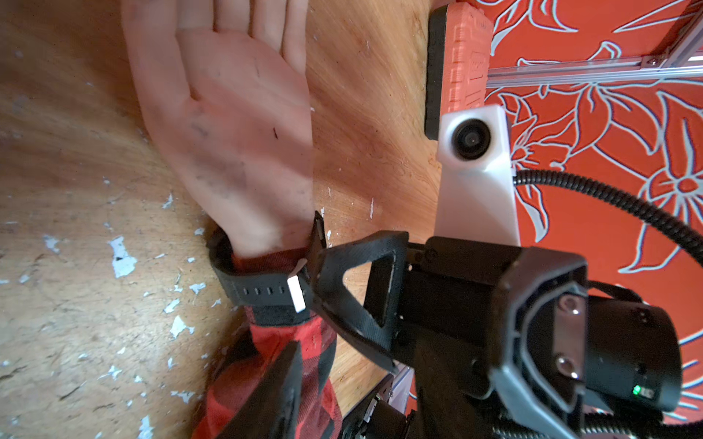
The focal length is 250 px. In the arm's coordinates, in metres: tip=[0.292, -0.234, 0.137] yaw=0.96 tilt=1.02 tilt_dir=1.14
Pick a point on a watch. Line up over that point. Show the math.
Watch: at (263, 292)
Spot straight below the gripper: (238, 288)
Gap right in the image ≈ 0.008 m
Gap up in the image ≈ -0.002 m
Image right, in the arm's axes = (cos(yaw), sin(yaw)) = (cos(0.96), sin(0.96)) = (0.574, 0.819)
Image up, in the arm's axes = (-sin(yaw), cos(yaw)) = (-0.819, 0.574)
Move = gap right × image right + gap up × image up = 0.008 × (0.574, 0.819) + (-0.002) × (-0.819, 0.574) = (0.006, 0.005) m
New position = tip + move = (0.292, -0.234) + (0.006, 0.005) = (0.298, -0.229) m
Distance to move = √(0.006² + 0.005²) = 0.008 m
Already lined up (within 0.02 m)? 0.008 < 0.02, so yes
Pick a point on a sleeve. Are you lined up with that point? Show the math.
Sleeve: at (266, 338)
Spot straight below the gripper: (238, 288)
Gap right in the image ≈ 0.011 m
Gap up in the image ≈ -0.039 m
Image right, in the arm's axes = (cos(yaw), sin(yaw)) = (cos(0.96), sin(0.96)) = (0.574, 0.819)
Image up, in the arm's axes = (-sin(yaw), cos(yaw)) = (-0.819, 0.574)
Move = gap right × image right + gap up × image up = 0.011 × (0.574, 0.819) + (-0.039) × (-0.819, 0.574) = (0.038, -0.013) m
New position = tip + move = (0.292, -0.234) + (0.038, -0.013) = (0.330, -0.247) m
Distance to move = √(0.038² + (-0.013)²) = 0.040 m
Lined up (within 0.02 m)? 0.040 ≥ 0.02, so no
